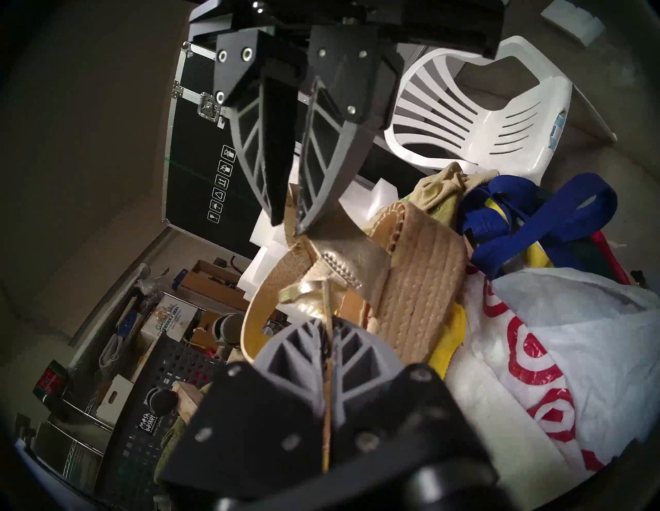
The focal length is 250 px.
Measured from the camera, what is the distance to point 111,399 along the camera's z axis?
1325 millimetres

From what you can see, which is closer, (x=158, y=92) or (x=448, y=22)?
(x=448, y=22)

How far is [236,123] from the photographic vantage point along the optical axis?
0.120 m

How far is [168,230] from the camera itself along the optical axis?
293.9 centimetres

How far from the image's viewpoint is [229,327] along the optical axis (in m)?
0.342

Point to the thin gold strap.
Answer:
[325,304]

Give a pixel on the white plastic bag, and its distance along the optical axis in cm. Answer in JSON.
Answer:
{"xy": [556, 349], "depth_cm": 10.3}

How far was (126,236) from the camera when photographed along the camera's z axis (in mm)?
2570

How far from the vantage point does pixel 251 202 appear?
50.28 inches

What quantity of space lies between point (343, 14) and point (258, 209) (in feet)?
4.212

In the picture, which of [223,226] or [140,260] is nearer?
[223,226]

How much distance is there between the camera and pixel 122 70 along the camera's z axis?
1.889 metres

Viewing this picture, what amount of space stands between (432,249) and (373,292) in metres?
0.056

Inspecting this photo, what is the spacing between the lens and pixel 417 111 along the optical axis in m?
0.971

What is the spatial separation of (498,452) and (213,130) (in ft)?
4.238

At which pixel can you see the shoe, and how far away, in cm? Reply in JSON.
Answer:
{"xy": [418, 285], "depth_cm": 15.3}

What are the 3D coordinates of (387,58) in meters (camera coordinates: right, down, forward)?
(0.022, -0.074, 0.086)

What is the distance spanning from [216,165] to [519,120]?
128.7cm

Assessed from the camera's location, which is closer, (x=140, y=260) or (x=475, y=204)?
(x=475, y=204)

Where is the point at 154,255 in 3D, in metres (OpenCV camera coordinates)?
(-1.981, 0.022, 2.647)
